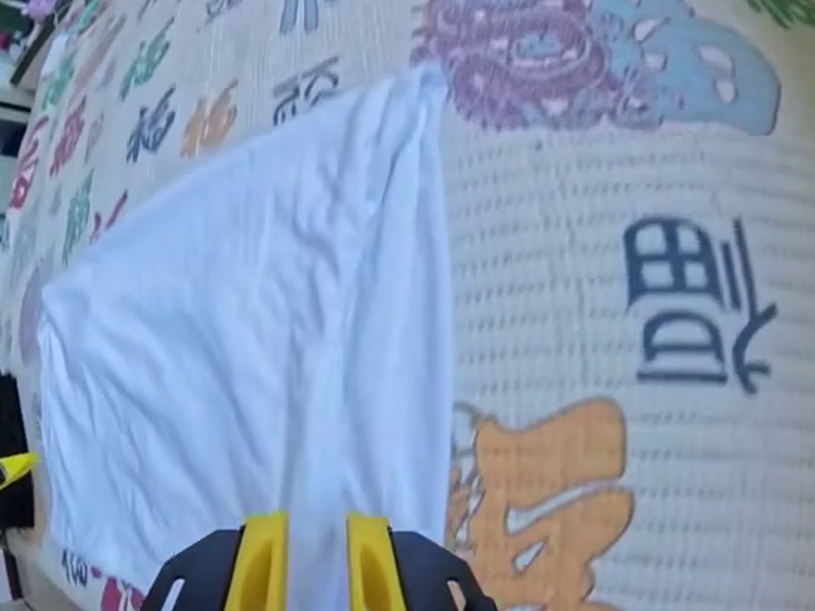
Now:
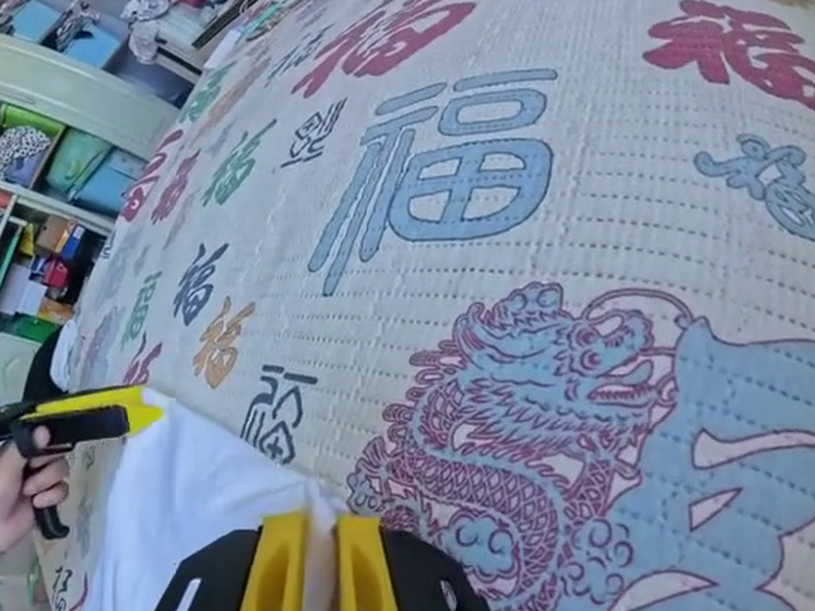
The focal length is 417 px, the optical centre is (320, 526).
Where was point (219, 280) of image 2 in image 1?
[180, 104]
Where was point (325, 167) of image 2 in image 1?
[254, 0]
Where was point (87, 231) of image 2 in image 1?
out of view
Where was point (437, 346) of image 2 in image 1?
[425, 4]
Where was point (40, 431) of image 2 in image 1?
moved
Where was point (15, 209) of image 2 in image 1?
out of view
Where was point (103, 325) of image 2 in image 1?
[31, 285]
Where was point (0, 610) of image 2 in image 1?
out of view
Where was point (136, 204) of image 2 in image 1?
[24, 189]
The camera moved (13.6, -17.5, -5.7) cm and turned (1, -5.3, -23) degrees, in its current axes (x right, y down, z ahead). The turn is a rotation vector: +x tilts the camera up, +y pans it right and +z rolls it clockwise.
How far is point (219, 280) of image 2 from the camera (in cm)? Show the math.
Match in image 1: (180, 104)
Lens distortion: too large to triangulate
Estimated depth ≈ 30.6 cm
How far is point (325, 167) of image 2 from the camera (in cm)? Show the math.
Match in image 1: (254, 0)
Lens distortion: too large to triangulate
Estimated depth ≈ 23.4 cm
